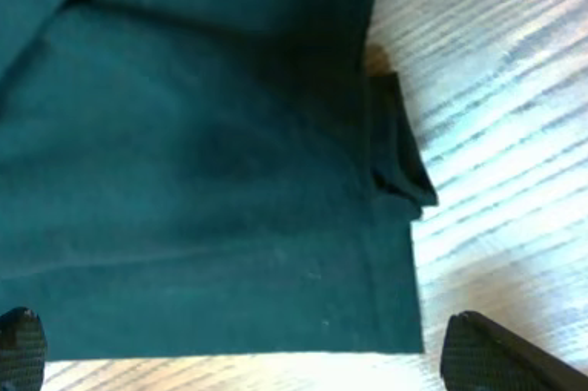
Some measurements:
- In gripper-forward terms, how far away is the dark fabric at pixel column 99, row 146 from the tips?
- The dark fabric at pixel column 99, row 146: 4.1 inches.
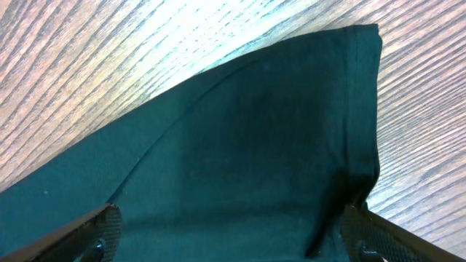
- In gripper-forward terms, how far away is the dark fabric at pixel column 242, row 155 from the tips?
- The dark fabric at pixel column 242, row 155: 3.6 inches.
